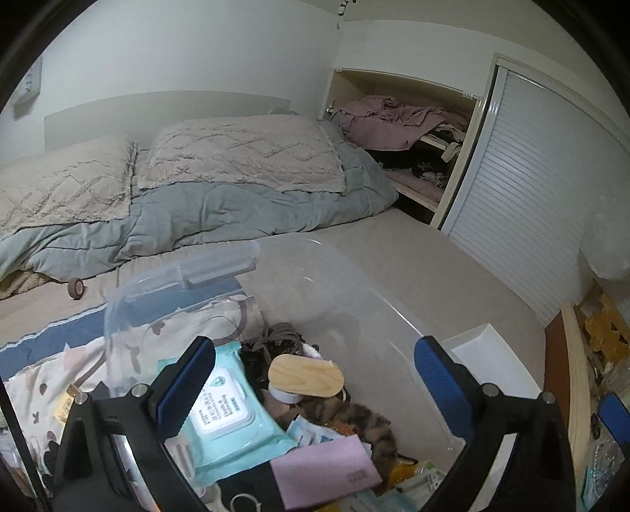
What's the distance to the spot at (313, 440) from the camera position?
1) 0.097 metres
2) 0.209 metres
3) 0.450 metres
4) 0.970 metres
2) 0.209 metres
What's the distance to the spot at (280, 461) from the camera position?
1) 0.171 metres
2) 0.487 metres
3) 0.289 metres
1) 0.171 metres
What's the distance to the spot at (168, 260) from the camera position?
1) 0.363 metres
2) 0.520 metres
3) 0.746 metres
2) 0.520 metres
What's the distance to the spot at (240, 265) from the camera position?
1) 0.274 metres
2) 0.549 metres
1) 0.274 metres
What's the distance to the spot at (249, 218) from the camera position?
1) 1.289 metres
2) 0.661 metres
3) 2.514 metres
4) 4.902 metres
2) 0.661 metres
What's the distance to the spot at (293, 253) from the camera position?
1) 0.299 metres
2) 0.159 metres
1) 0.299 metres
